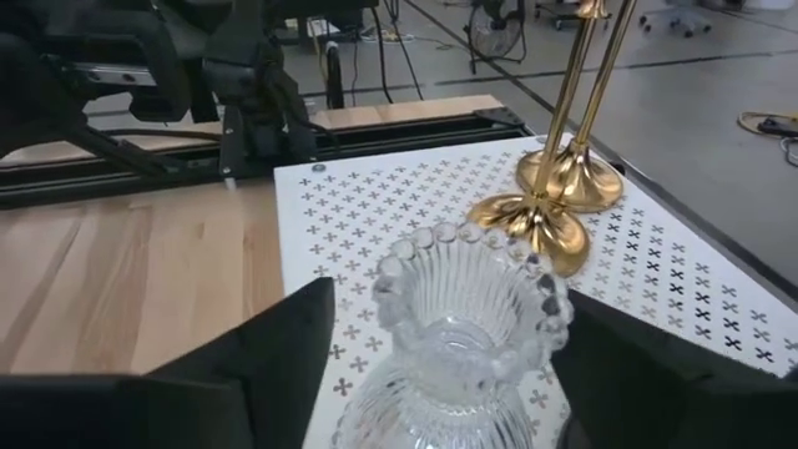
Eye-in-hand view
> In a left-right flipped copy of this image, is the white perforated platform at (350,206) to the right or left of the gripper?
right
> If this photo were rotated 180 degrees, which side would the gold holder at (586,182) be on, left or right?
left
